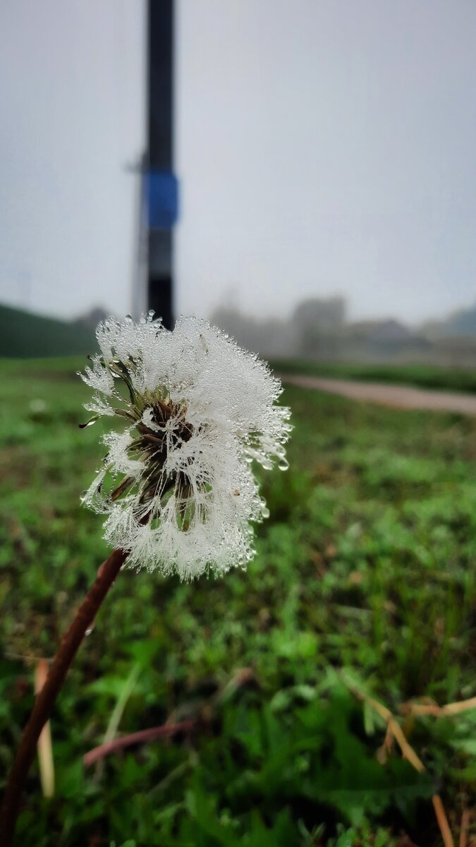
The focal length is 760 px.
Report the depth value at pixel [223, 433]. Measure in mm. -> Roughly 1301mm from the viewpoint.
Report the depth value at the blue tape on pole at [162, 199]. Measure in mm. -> Roughly 4897mm from the viewpoint.
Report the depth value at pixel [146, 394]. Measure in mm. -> Roughly 1314mm from the viewpoint.
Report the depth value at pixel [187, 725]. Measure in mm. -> Roughly 2397mm from the viewpoint.
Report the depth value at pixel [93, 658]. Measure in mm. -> Roughly 2729mm from the viewpoint.
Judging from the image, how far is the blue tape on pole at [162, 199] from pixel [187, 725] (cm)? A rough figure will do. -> It comes to 348cm.
